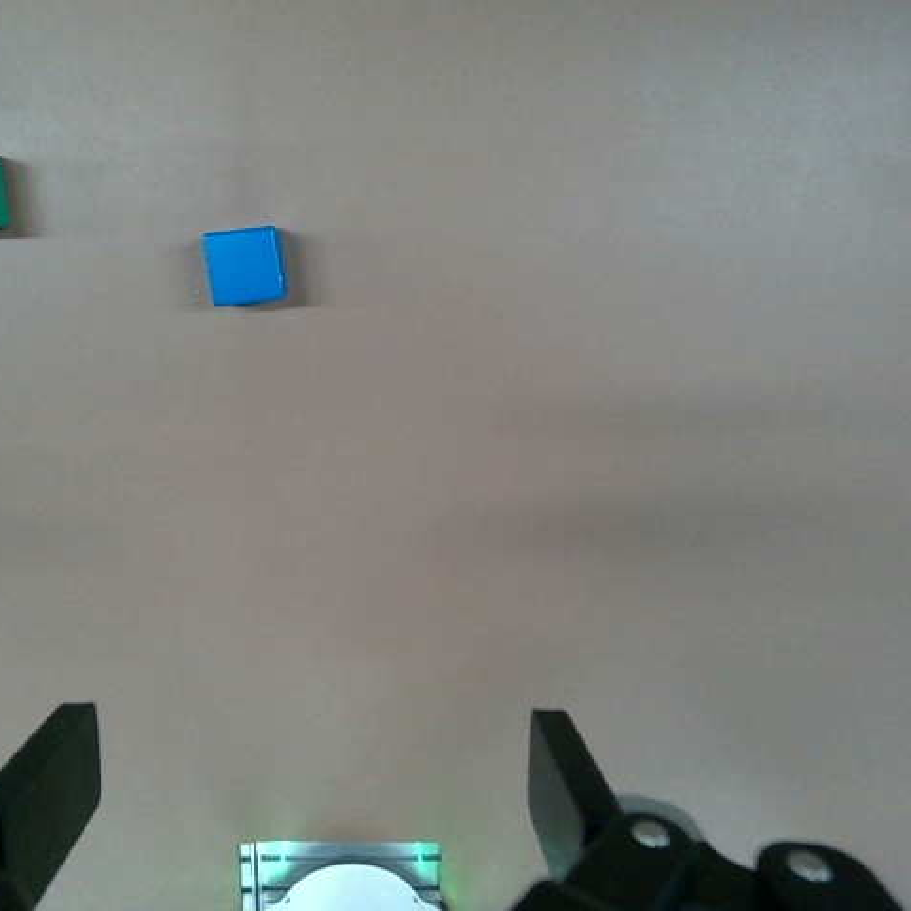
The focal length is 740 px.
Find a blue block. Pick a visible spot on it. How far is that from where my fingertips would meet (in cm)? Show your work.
Where the fingertips would meet: pixel (322, 726), depth ≈ 16.4 cm
Blue block: pixel (245, 266), depth ≈ 50.3 cm
Forward = object depth − fingertip depth = 50.3 − 16.4 = 33.9 cm
Right of the fingertips ≈ -7.5 cm
Down from the fingertips ≈ -19.1 cm
Distance = √(forward² + right² + down²) = √(33.9² + (-7.5)² + (-19.1)²) = 39.6 cm
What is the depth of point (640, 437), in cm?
59.8
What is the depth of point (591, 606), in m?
0.641
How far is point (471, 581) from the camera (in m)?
0.632
